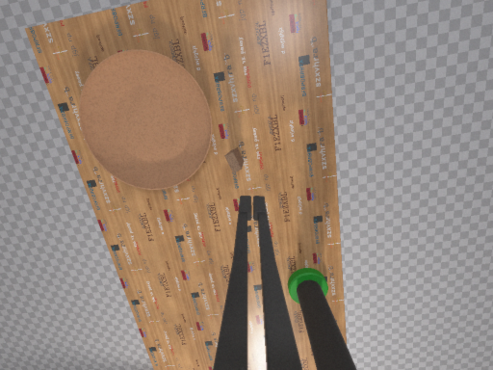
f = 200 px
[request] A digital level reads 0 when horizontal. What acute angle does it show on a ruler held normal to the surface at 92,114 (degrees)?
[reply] About 62 deg
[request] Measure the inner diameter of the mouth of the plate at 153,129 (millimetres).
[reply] About 242 millimeters
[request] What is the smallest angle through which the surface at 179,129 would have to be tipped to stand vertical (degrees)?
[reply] About 90 deg
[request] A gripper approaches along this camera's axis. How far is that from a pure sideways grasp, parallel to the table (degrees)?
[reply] About 75 deg
